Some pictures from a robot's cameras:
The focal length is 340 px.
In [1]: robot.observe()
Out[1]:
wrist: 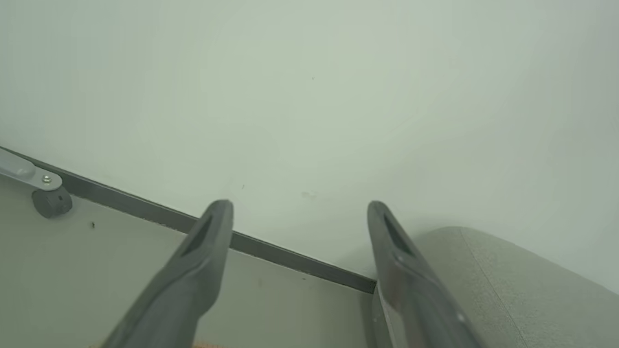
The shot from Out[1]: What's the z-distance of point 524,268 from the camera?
Roughly 23.9 in.
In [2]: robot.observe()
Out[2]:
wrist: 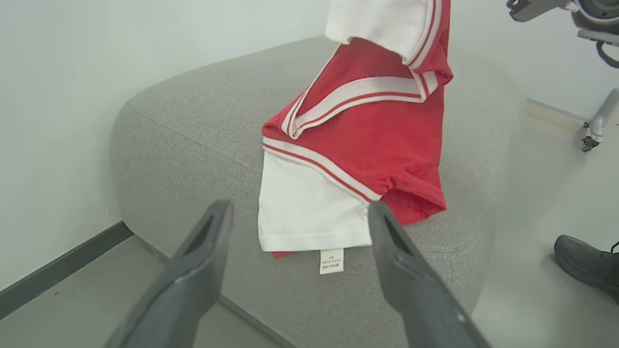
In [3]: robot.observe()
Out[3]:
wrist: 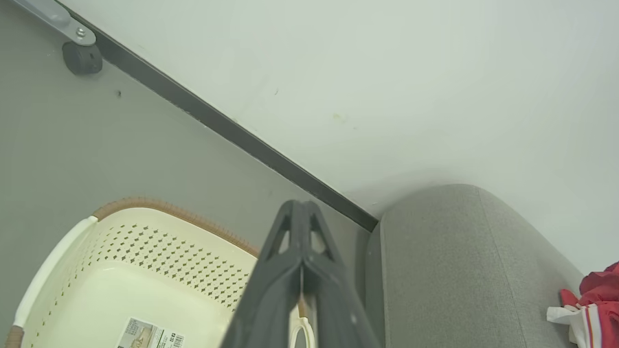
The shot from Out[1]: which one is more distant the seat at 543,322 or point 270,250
Point 270,250.
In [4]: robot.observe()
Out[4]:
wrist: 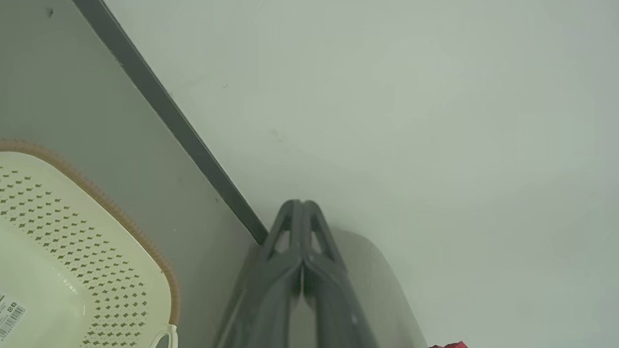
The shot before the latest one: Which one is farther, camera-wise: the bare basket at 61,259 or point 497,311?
Point 497,311.
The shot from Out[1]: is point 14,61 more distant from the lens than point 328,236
No.
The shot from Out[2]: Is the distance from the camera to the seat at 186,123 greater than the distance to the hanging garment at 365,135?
Yes.
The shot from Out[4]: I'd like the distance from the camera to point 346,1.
Roughly 20.5 in.
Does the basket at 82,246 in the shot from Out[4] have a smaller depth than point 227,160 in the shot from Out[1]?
Yes.
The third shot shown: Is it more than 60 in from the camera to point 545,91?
No.
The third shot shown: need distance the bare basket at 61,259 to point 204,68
Roughly 17.4 in.
